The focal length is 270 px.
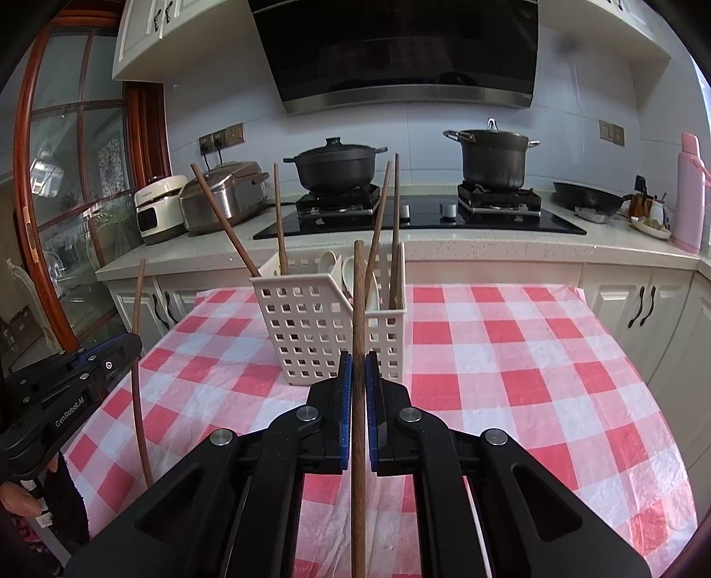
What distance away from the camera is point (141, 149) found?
36.36 inches

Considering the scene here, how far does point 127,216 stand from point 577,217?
202.0 centimetres

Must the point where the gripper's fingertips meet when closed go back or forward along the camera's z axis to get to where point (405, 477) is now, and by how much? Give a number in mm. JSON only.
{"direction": "forward", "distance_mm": 73}

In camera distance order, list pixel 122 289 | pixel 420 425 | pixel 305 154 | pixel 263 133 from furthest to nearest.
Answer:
pixel 263 133 > pixel 122 289 > pixel 305 154 > pixel 420 425

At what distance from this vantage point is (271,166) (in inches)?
40.55

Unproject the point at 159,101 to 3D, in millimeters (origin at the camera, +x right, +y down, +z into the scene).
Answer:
(-1019, -992, 867)

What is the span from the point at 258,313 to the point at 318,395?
0.440 meters

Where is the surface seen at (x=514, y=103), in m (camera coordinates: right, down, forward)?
(0.562, -0.679, 0.680)

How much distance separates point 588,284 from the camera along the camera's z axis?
1.533 ft

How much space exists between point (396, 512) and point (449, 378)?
0.573ft

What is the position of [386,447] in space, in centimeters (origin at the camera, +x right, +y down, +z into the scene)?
(0.8, 4.1, 6.5)

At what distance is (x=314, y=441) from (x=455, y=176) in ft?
3.538

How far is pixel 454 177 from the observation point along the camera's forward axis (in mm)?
946

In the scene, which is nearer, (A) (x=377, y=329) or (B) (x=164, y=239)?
(A) (x=377, y=329)

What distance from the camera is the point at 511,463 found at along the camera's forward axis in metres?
0.051

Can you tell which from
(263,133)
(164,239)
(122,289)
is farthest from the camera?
(263,133)

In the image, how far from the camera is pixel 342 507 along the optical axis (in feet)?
0.594

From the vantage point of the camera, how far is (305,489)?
0.651 ft

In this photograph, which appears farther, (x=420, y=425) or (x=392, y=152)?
(x=392, y=152)

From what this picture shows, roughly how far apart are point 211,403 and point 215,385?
3.4 centimetres

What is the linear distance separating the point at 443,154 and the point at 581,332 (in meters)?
0.831

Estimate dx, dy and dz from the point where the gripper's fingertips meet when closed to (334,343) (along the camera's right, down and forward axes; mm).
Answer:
(-24, 14, 148)

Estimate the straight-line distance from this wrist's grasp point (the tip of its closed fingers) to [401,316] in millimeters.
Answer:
130

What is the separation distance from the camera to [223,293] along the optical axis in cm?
59.8

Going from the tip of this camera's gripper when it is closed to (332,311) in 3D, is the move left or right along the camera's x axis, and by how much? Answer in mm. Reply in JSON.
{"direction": "left", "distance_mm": 24}

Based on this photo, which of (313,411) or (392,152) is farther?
(392,152)

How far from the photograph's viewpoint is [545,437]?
202mm
